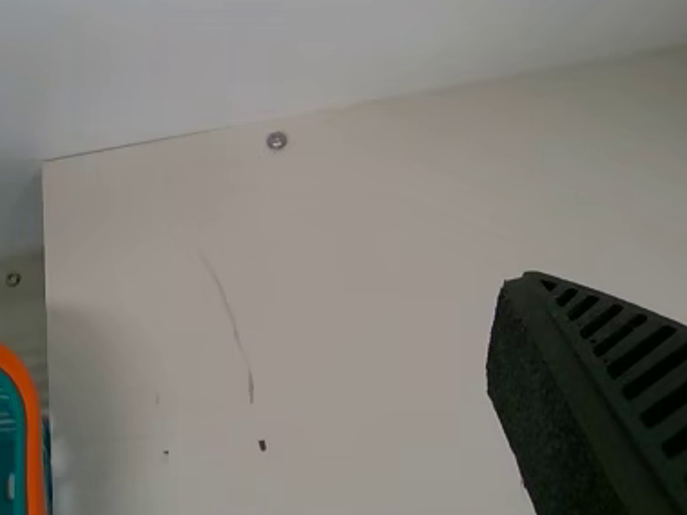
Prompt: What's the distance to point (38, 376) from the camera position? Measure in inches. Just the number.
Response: 18.9

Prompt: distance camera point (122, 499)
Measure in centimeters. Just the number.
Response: 40.6

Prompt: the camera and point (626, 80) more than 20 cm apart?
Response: yep

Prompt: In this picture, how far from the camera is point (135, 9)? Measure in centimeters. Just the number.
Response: 37.7

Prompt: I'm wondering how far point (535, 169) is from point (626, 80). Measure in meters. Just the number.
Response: 0.101

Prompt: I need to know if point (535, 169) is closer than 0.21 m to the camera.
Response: nope

